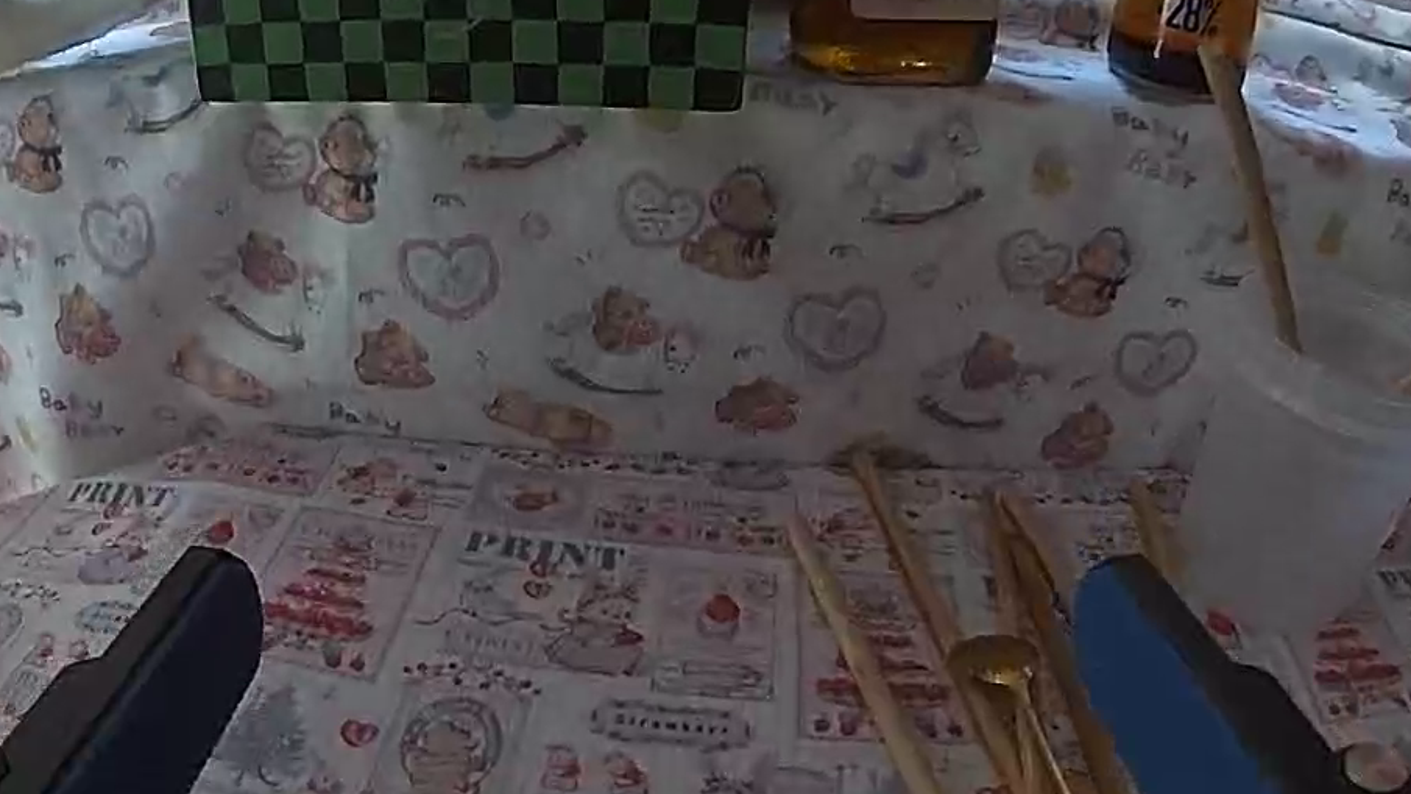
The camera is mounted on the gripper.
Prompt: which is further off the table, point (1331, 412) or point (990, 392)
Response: point (1331, 412)

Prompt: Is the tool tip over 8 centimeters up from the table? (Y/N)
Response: Y

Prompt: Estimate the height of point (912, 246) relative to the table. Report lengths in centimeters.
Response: 9.6 centimeters

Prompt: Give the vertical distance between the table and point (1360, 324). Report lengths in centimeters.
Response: 9.0 centimeters

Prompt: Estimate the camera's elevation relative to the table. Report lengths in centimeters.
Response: 22.0 centimeters

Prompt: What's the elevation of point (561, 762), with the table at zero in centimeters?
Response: 0.0 centimeters

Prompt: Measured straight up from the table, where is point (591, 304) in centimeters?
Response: 7.0 centimeters

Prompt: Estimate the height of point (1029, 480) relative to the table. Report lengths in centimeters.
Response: 0.0 centimeters

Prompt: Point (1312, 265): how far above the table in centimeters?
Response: 9.9 centimeters

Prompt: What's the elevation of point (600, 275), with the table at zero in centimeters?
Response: 8.1 centimeters

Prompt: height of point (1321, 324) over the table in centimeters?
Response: 8.5 centimeters

